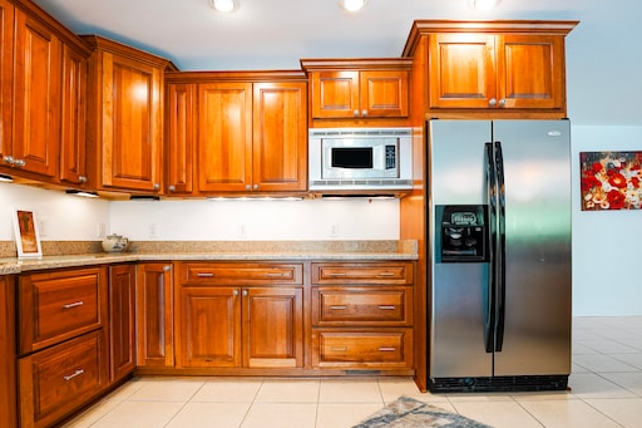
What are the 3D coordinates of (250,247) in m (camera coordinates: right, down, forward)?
(-0.65, 0.32, 3.31)

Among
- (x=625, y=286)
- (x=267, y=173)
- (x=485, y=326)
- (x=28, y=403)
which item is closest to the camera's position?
(x=28, y=403)

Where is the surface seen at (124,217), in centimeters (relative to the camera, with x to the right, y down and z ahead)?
(-180, 4, 335)

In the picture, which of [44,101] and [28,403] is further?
[44,101]

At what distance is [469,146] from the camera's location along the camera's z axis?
2358 millimetres

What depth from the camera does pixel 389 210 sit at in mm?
3261

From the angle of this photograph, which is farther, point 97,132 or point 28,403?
point 97,132

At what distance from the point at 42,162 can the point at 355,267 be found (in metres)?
2.12

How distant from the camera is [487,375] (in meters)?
2.30

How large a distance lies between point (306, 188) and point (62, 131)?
1.72 metres

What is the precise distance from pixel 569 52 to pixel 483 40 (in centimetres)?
109

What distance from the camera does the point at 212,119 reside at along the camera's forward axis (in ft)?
10.0

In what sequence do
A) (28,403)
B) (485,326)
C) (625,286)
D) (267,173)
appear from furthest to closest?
1. (625,286)
2. (267,173)
3. (485,326)
4. (28,403)

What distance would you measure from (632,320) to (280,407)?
4.65 m

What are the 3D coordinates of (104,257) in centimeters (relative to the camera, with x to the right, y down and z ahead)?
(-142, 29, 238)

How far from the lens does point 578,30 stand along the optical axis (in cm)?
263

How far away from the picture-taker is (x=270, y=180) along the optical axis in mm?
3021

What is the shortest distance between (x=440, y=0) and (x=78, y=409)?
337 centimetres

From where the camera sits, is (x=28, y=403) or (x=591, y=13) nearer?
(x=28, y=403)

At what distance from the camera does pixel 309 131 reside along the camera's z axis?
114 inches

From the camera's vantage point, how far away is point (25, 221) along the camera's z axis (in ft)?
8.07

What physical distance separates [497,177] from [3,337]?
2.76m

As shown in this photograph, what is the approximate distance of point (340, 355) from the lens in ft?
8.44
